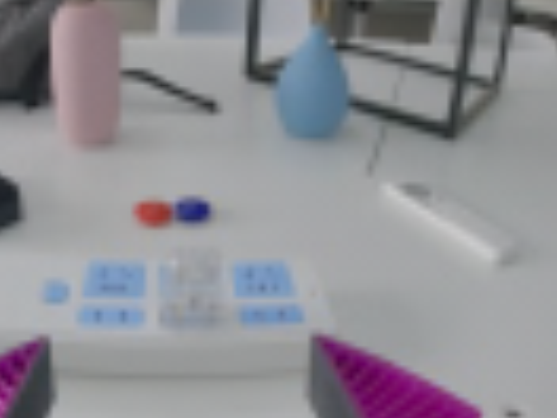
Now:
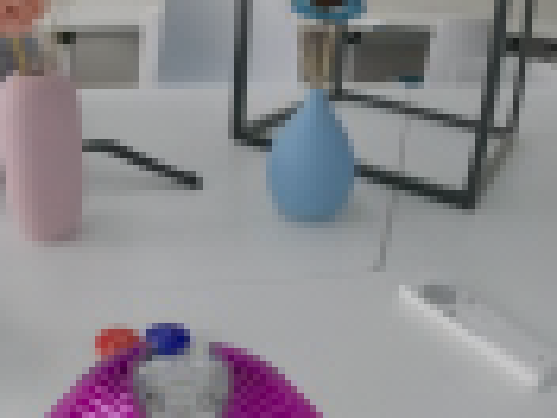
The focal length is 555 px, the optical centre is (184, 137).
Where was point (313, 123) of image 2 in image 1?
[314, 59]
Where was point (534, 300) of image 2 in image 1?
[500, 207]
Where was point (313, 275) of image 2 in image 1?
[312, 176]
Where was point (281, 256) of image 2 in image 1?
[286, 162]
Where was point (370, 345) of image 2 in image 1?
[356, 224]
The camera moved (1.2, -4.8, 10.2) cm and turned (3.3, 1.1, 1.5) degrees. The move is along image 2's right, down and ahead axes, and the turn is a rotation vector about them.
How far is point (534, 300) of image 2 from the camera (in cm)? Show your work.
In image 1: (500, 207)
Lens distortion: too large to triangulate
Depth ~ 38.4 cm
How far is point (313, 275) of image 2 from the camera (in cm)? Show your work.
In image 1: (312, 176)
Lens distortion: too large to triangulate
Depth ~ 45.2 cm
